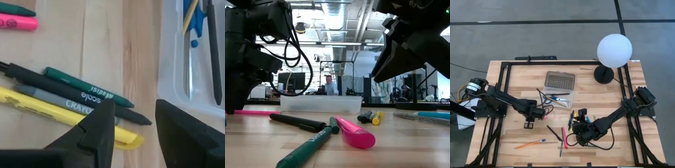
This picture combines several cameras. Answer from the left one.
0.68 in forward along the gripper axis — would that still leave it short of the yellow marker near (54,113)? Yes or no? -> Yes
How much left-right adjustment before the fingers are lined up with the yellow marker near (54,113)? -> Left: 0.055 m
